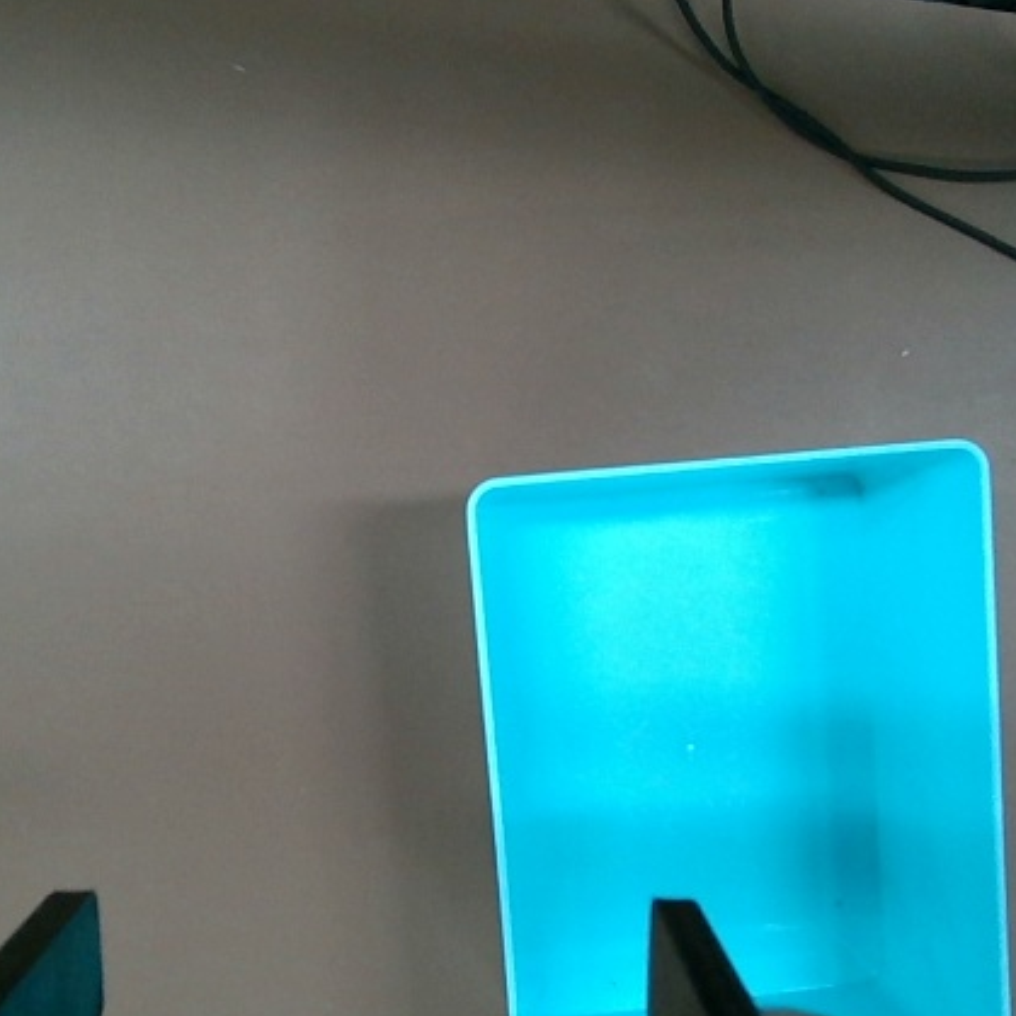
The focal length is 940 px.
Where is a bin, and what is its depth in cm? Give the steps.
Pixel: (731, 469)
Opposite edges: (494, 820), (1001, 777)
Size in the image = sqrt((1001 - 494)^2 + (820 - 777)^2) = 509 px
Actual size: about 25.4 cm
Distance = focal length * actual size / size in the image = 940 * 25.4 / 509 = 46.9 cm
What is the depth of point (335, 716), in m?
0.517
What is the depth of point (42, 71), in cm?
48.8
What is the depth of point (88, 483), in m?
0.503
